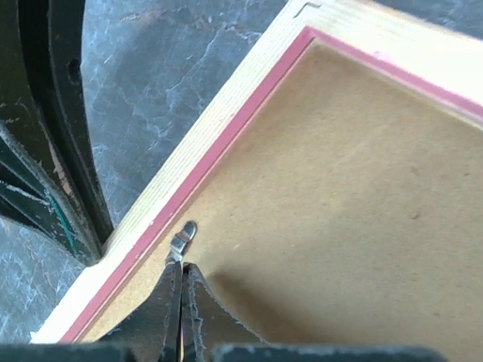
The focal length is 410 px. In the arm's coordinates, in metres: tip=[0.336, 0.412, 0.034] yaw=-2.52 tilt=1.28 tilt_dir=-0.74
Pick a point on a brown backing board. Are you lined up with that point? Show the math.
Brown backing board: at (394, 232)
Spot straight below the gripper: (204, 278)
Offset right in the image ≈ 0.071 m
Offset up in the image ≈ 0.005 m
Image right, in the arm's axes = (cos(yaw), sin(yaw)) = (cos(-2.52), sin(-2.52)) = (-0.813, -0.582)
Image up, in the arm's axes = (-sin(yaw), cos(yaw)) = (0.582, -0.813)
Move = offset right * image right + offset up * image up = 0.071 * (-0.813, -0.582) + 0.005 * (0.582, -0.813) = (-0.055, -0.045) m
Target = tip + move = (0.336, 0.412) + (-0.055, -0.045) = (0.281, 0.367) m
Length of the move = sqrt((-0.055)^2 + (-0.045)^2) = 0.071 m
Lined up (within 0.02 m)? 0.071 >= 0.02, so no
